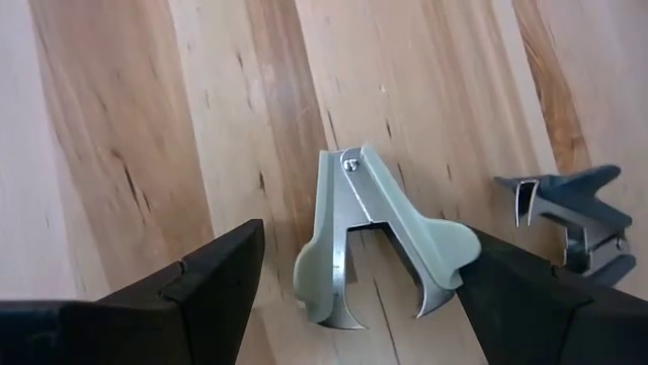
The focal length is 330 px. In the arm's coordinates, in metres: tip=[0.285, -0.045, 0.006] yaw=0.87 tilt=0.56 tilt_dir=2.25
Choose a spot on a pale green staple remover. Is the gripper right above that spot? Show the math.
Pale green staple remover: at (403, 215)
Where the gripper would land: (352, 243)
Offset right in the picture ≈ 0.011 m
Offset up in the picture ≈ 0.008 m
Picture right, in the arm's axes = (cos(yaw), sin(yaw)) = (cos(0.87), sin(0.87)) = (0.645, 0.764)
Picture up, in the arm's axes = (-sin(yaw), cos(yaw)) = (-0.764, 0.645)
Move = offset right × picture right + offset up × picture up = 0.011 × (0.645, 0.764) + 0.008 × (-0.764, 0.645) = (0.001, 0.014) m
New position = tip + move = (0.285, -0.045) + (0.001, 0.014) = (0.286, -0.031) m
Length of the move = √(0.001² + 0.014²) = 0.014 m
Lined up (within 0.02 m)? 0.014 < 0.02, so yes
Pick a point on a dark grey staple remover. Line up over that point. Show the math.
Dark grey staple remover: at (572, 219)
Where the gripper would land: (352, 243)
Offset right in the picture ≈ 0.070 m
Offset up in the picture ≈ 0.007 m
Picture right, in the arm's axes = (cos(yaw), sin(yaw)) = (cos(0.87), sin(0.87)) = (0.645, 0.764)
Picture up, in the arm's axes = (-sin(yaw), cos(yaw)) = (-0.764, 0.645)
Move = offset right × picture right + offset up × picture up = 0.070 × (0.645, 0.764) + 0.007 × (-0.764, 0.645) = (0.040, 0.058) m
New position = tip + move = (0.285, -0.045) + (0.040, 0.058) = (0.325, 0.013) m
Length of the move = √(0.040² + 0.058²) = 0.070 m
Lined up already (within 0.02 m)? 0.070 ≥ 0.02, so no
